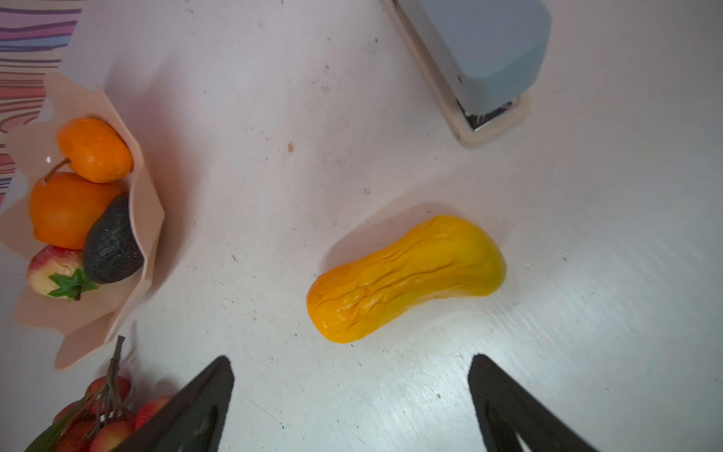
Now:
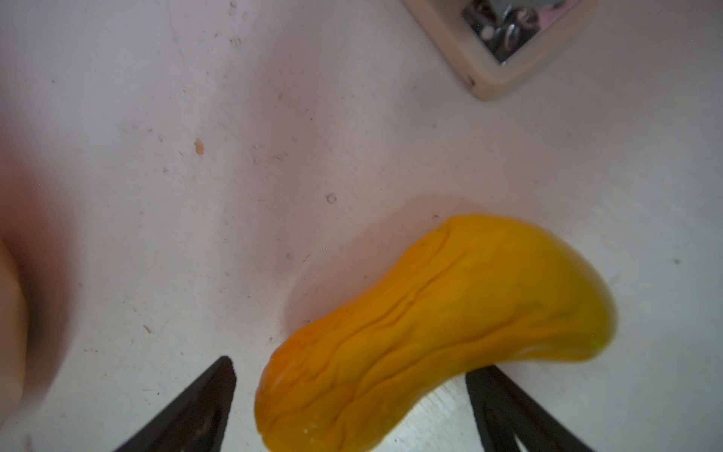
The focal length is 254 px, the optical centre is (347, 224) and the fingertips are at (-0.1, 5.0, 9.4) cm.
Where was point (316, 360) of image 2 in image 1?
[348, 276]
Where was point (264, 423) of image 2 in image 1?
[314, 305]
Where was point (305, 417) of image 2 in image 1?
[338, 303]
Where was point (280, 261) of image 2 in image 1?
[329, 226]
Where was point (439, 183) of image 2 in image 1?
[434, 192]
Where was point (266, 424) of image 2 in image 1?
[315, 306]
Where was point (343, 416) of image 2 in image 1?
[360, 304]
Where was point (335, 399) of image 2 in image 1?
[357, 294]
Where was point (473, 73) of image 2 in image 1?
[459, 132]
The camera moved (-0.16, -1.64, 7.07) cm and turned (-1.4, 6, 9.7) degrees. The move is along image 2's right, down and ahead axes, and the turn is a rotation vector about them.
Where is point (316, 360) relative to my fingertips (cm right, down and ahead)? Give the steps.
Same point in image 1: (348, 276)
Lens distortion: small
Corrected for the turn = (348, 276) rotated by (1.4, -6, -9.7) degrees = (330, 271)
Shift in y = 271 − 360 = -89 px
Pixels from centre = 271 − 224 = 47 px
Depth = (focal length × move down − pixels from centre × move ahead) / shift = (254 × (-1.64) − 47 × 7.07) / (-89) = (-416.56 − 332.29) / (-89) = -748.85 / (-89) = 8.4 cm
Right of the camera ≈ -1.0 cm
Down from the camera ≈ 4.2 cm
From the fingertips = (right, down, depth) − fingertips = (-1.0, 4.2, 8.4) − (-0.1, 5.0, 9.4) = (-0.9, -0.8, -1.0) cm
Is that point where the fingertips would close? maybe
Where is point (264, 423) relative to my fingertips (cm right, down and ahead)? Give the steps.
Same point in image 1: (314, 305)
Lens distortion: small
Corrected for the turn = (314, 305) rotated by (1.4, -6, -9.7) degrees = (301, 306)
Shift in y = 306 − 423 = -117 px
Pixels from centre = 306 − 224 = 82 px
Depth = (focal length × move down − pixels from centre × move ahead) / shift = (254 × (-1.64) − 82 × 7.07) / (-117) = (-416.56 − 579.74) / (-117) = -996.3 / (-117) = 8.5 cm
Right of the camera ≈ -2.8 cm
Down from the camera ≈ 6.3 cm
From the fingertips = (right, down, depth) − fingertips = (-2.8, 6.3, 8.5) − (-0.1, 5.0, 9.4) = (-2.7, 1.3, -0.9) cm
Is that point where the fingertips would close? maybe
